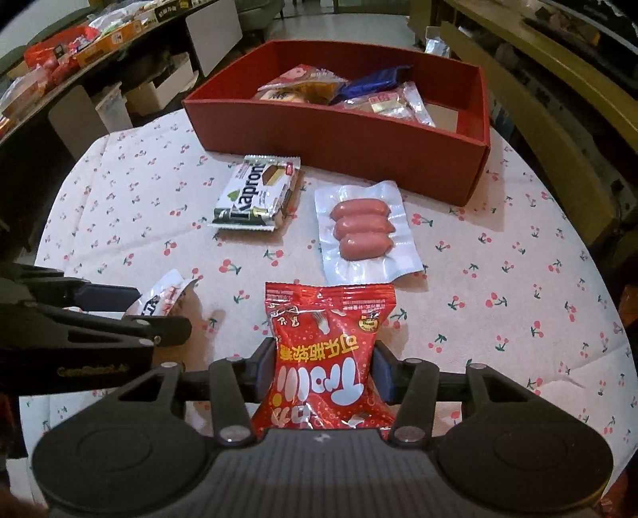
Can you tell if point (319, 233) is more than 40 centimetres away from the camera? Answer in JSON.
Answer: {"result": false}
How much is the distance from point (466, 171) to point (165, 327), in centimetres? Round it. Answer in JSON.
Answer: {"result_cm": 23}
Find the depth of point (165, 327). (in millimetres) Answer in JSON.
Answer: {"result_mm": 147}
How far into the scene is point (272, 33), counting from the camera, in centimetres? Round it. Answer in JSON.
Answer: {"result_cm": 145}
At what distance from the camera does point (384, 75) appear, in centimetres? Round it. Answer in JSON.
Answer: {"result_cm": 27}
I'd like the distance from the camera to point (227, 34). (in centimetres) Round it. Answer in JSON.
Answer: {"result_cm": 96}
